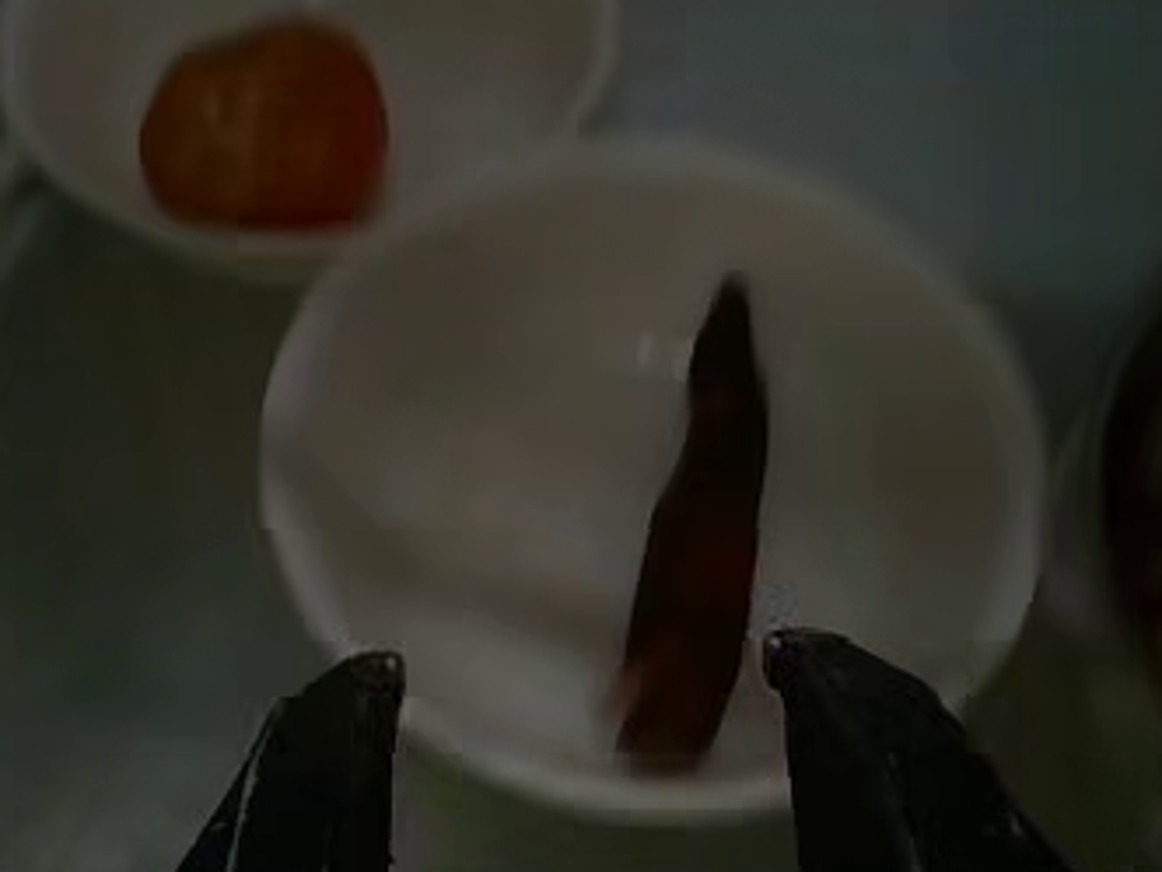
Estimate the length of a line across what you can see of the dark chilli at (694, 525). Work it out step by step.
Real span ≈ 2.2 cm
Edges: (653, 516), (759, 539)
Span in the image = √((759 − 653)² + (539 − 516)²) = 108 px
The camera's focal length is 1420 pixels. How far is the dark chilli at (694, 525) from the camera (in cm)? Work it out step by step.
Distance from the camera = focal length × real span / span in the image = 1420 × 2.2 / 108 = 28.9 cm
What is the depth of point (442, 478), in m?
0.295
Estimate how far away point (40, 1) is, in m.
0.343
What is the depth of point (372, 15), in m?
0.370
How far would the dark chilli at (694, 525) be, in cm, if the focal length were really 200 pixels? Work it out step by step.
Distance from the camera = focal length × real span / span in the image = 200 × 2.2 / 108 = 4.1 cm
